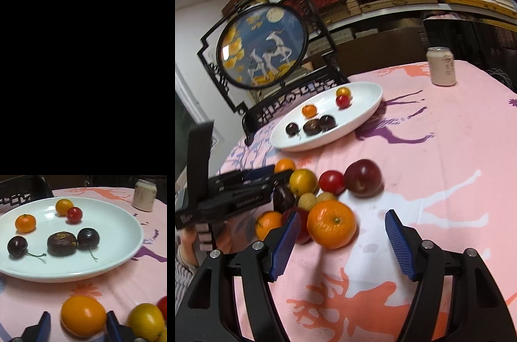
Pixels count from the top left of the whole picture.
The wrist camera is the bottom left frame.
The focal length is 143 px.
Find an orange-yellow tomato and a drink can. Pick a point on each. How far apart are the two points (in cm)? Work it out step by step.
Orange-yellow tomato: at (83, 316), depth ≈ 10.8 cm
Drink can: at (143, 198), depth ≈ 32.2 cm
Offset across the image ≈ 31.0 cm
Depth offset = 32.2 − 10.8 = 21.4 cm
Total distance = √(offset across the image² + depth offset²) = √(31.0² + 21.4²) = 37.7 cm
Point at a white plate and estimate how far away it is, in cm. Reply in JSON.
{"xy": [114, 265], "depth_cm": 13.7}
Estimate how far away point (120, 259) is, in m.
0.141
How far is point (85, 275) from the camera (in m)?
0.133
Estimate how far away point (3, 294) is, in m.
0.152
